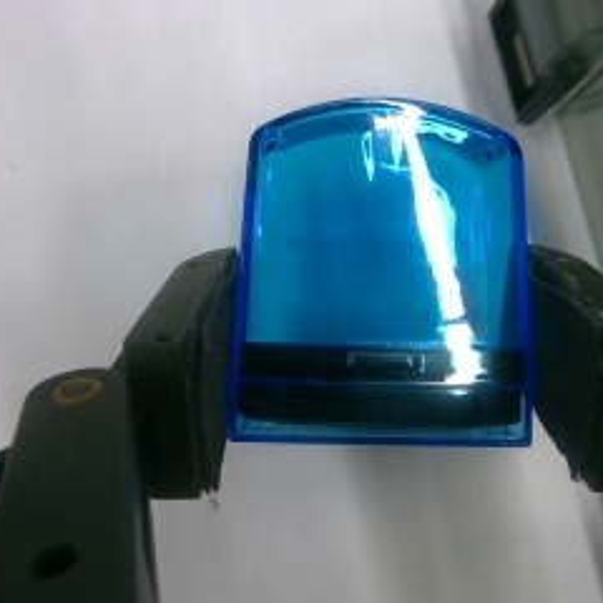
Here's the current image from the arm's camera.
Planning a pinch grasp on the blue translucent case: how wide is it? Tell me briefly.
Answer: The blue translucent case is roughly 1.8 inches across.
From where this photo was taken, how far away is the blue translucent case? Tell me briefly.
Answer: From the viewpoint of this photo, the blue translucent case is 3.5 inches away.
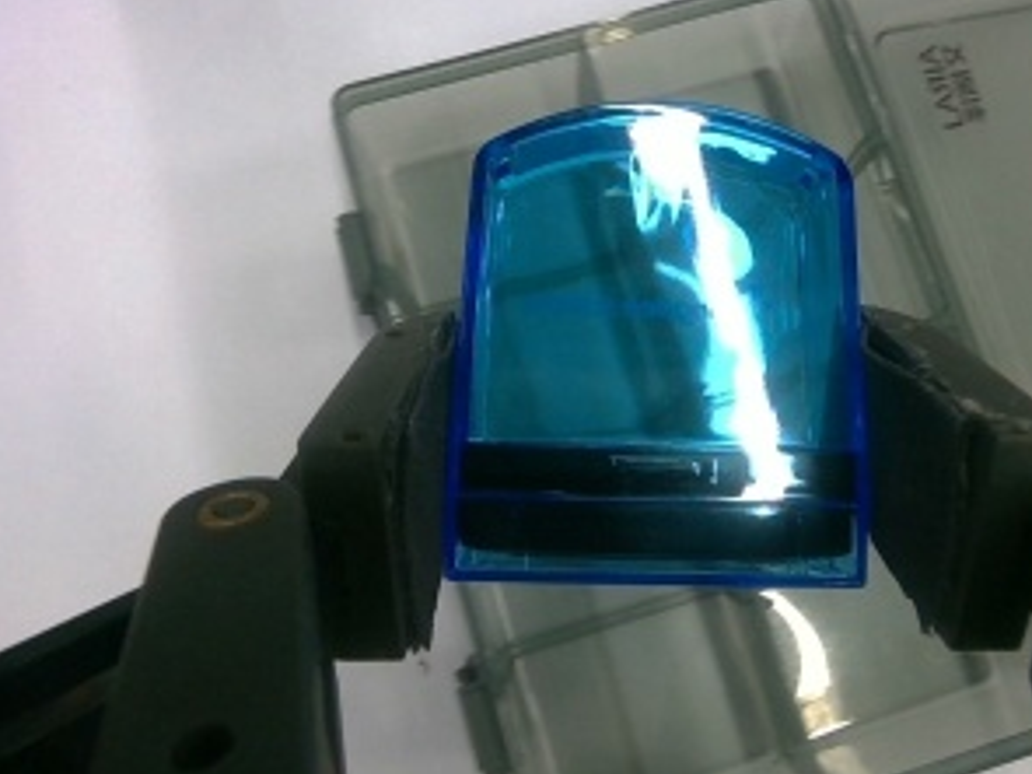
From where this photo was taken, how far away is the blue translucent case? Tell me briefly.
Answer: From the viewpoint of this photo, the blue translucent case is 3.4 inches away.
